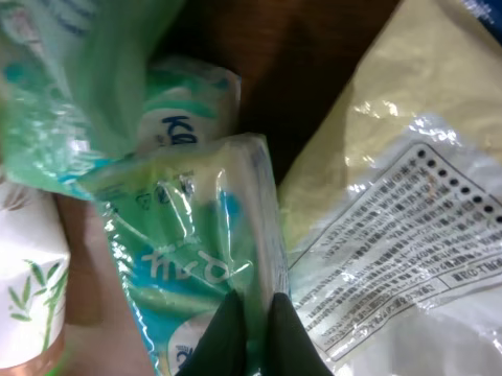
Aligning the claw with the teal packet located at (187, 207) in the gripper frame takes 16 mm left and 34 mm up.
